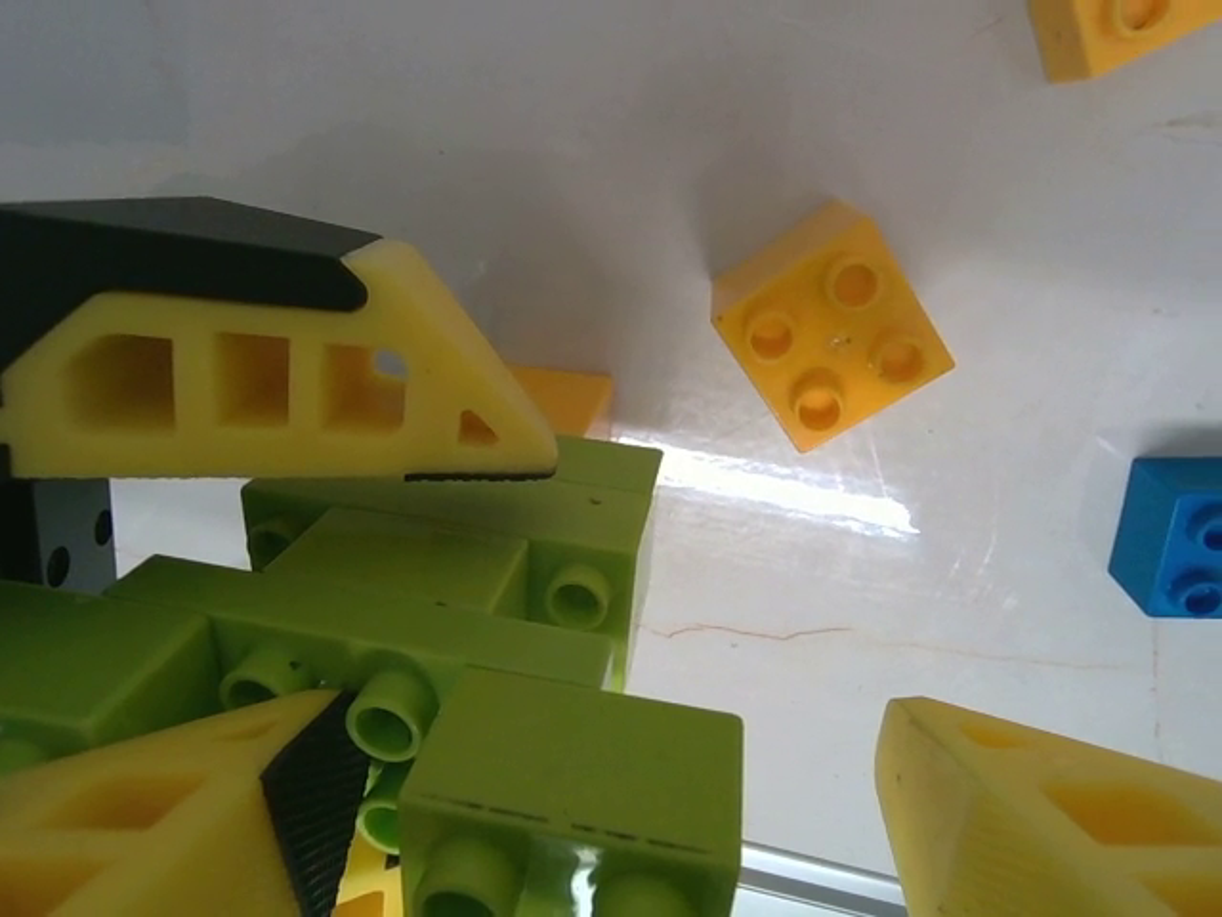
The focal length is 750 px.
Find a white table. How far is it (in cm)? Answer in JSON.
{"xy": [957, 629], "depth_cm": 19.6}
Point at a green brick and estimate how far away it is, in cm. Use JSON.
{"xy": [573, 784], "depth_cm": 7.3}
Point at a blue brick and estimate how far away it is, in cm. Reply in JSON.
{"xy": [1169, 535], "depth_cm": 15.9}
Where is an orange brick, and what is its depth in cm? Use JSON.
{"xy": [835, 323], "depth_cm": 13.1}
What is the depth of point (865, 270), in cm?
12.7
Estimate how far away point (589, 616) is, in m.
0.113
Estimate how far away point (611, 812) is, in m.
0.070
